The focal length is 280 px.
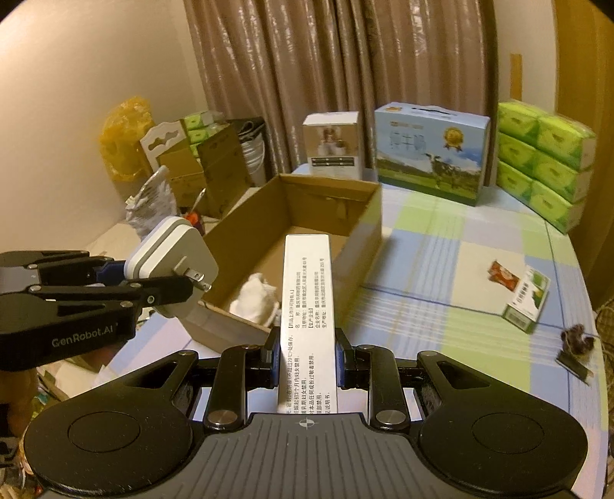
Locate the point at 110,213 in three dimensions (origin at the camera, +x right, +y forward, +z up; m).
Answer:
(-1.182, 1.436, 0.314)

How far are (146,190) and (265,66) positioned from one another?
1005 millimetres

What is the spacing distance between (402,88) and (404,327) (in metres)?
1.383

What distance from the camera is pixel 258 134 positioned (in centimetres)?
156.0

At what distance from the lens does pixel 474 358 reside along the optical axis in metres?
0.338

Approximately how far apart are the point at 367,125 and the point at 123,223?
1534 millimetres

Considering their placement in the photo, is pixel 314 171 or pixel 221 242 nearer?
pixel 221 242

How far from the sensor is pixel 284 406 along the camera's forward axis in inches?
4.05

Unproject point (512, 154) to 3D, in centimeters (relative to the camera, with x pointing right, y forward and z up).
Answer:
(53.1, 55.2, 28.3)

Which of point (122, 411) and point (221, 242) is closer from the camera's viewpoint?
point (122, 411)

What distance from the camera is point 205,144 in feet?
3.871

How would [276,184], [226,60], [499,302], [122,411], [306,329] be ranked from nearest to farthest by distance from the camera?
[122,411]
[306,329]
[499,302]
[276,184]
[226,60]

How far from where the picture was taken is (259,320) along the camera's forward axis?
418 mm

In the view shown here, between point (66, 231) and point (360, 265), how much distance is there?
63.42 inches

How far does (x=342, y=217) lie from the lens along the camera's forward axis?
55.6cm

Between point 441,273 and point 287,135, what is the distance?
151.7 cm

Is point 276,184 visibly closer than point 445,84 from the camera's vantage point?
Yes

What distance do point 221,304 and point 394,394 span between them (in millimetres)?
453

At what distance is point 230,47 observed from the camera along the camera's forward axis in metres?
1.419

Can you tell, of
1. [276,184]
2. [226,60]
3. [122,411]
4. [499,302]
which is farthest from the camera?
[226,60]

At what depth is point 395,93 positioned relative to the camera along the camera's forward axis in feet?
4.189

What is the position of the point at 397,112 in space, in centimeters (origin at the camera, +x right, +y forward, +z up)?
(22.1, 59.0, 36.5)

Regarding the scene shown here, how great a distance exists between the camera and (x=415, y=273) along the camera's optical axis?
0.481 meters
